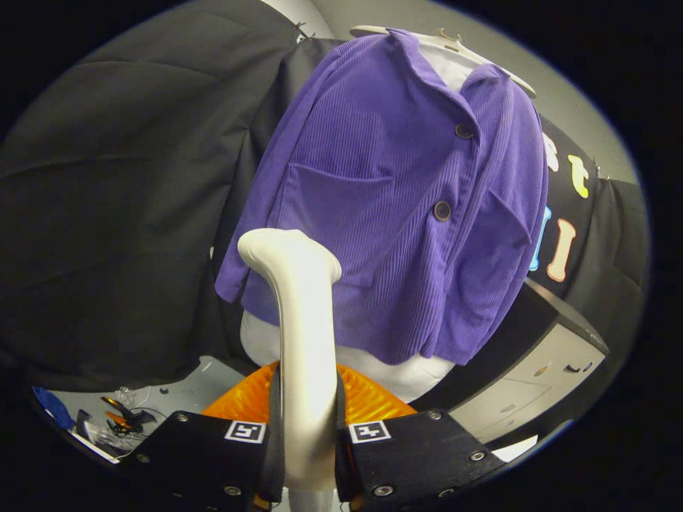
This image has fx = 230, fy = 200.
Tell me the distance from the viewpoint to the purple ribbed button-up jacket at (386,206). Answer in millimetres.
242

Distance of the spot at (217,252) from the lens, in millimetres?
797

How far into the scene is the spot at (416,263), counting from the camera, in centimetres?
22.7

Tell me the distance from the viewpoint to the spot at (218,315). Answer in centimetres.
94.0

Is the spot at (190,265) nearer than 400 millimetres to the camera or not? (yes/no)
no

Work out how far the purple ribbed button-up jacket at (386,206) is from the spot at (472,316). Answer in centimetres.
18.6

